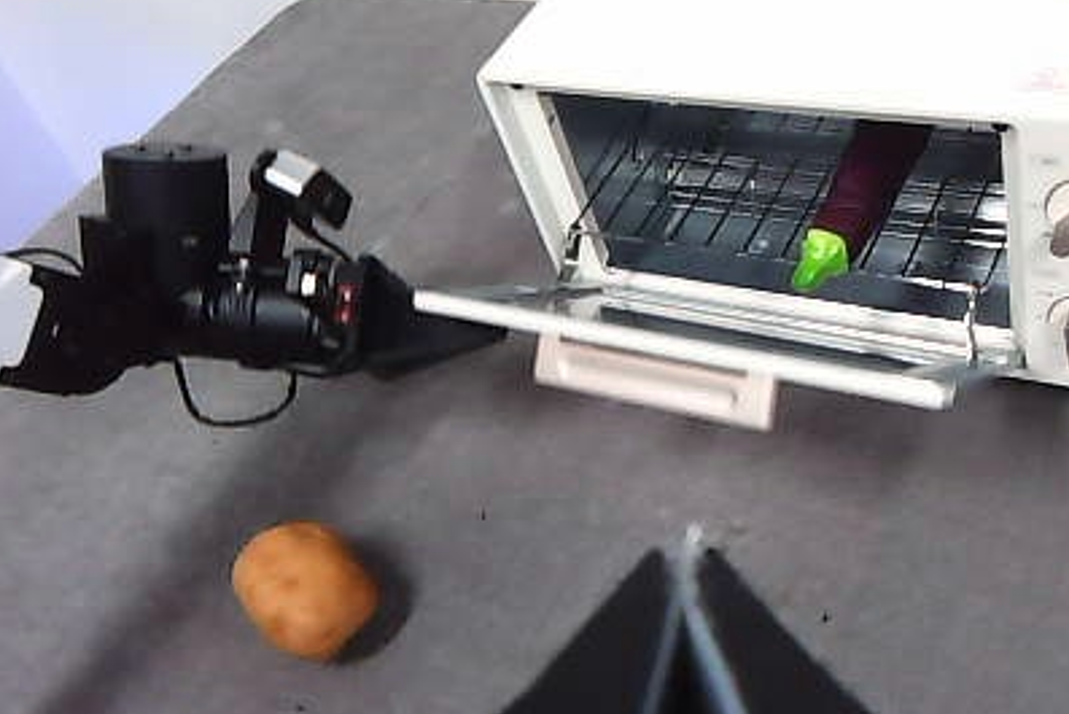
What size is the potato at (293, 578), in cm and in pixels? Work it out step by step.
Real size ≈ 7.7 cm
Edge pixels: (253, 538), (350, 635)
Apparent size = √((350 - 253)² + (635 - 538)²) = 137 px
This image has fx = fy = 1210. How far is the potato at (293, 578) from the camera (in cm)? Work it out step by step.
Distance = focal length · real size / apparent size = 1210 · 7.7 / 137 = 68.0 cm
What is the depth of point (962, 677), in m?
0.577
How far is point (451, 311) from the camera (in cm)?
67.1
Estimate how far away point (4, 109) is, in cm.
160.3
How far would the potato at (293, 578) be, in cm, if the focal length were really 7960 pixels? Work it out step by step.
Distance = focal length · real size / apparent size = 7960 · 7.7 / 137 = 447.4 cm
